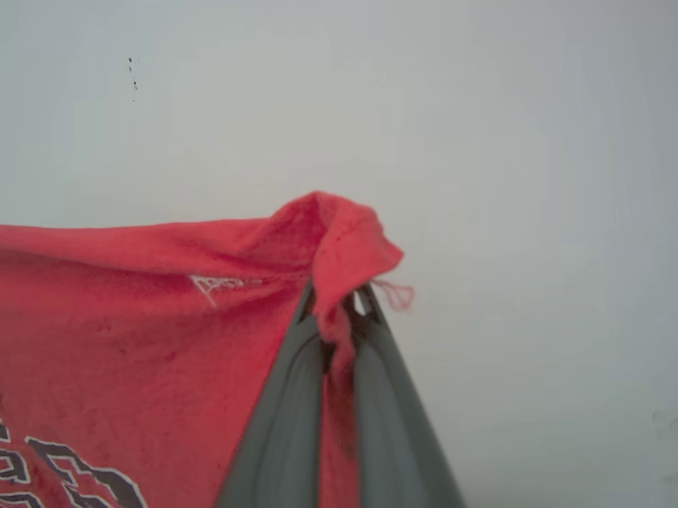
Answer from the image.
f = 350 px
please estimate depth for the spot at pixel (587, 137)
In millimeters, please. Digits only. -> 336
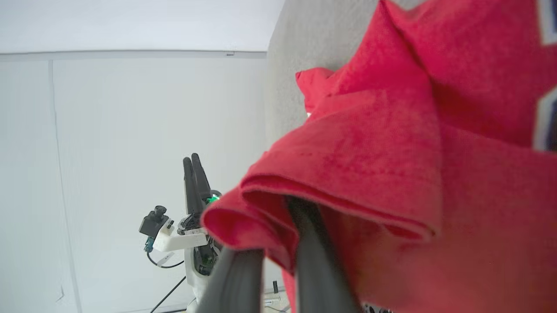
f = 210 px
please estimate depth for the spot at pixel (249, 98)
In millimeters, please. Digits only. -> 1087
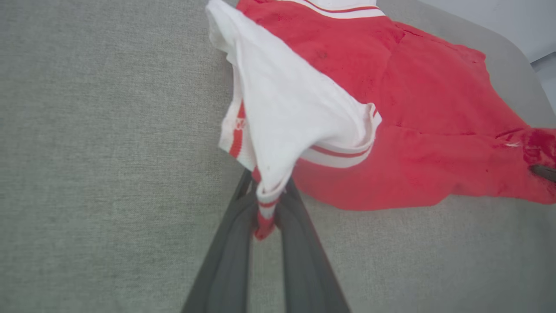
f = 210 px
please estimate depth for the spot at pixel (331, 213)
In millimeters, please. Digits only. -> 185
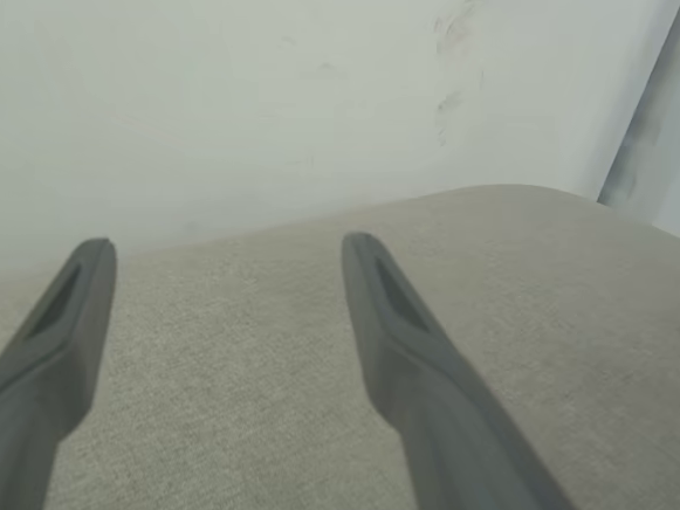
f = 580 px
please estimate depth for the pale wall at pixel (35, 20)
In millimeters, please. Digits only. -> 379
